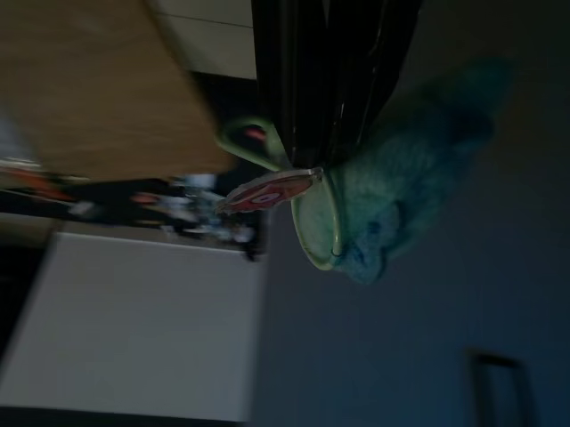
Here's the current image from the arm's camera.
Compare the depth of pixel (278, 408) and the pompom seen at (401, 195). Which is farther?
Answer: Of pixel (278, 408) and the pompom seen at (401, 195), the one farther from the camera is pixel (278, 408).
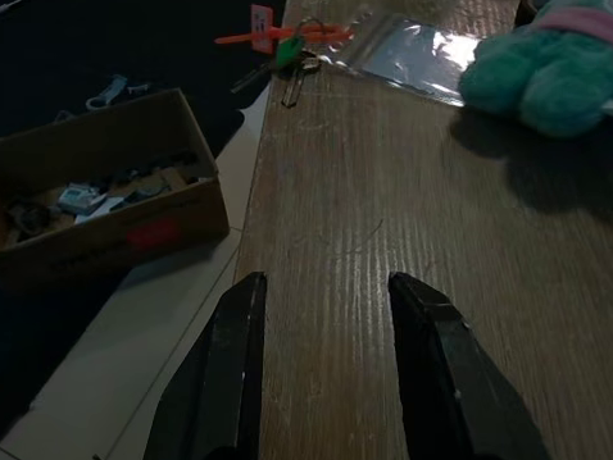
Compare the depth of pixel (341, 65) and pixel (378, 292). Which is farther?
Answer: Of pixel (341, 65) and pixel (378, 292), the one farther from the camera is pixel (341, 65).
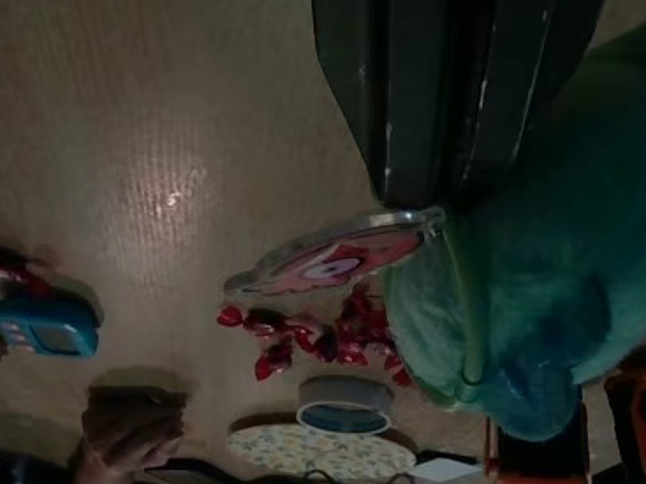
Compare the depth of the plush seen at (581, 266) and pixel (220, 117). Which is farther?
Answer: Of the plush seen at (581, 266) and pixel (220, 117), the one farther from the camera is pixel (220, 117).
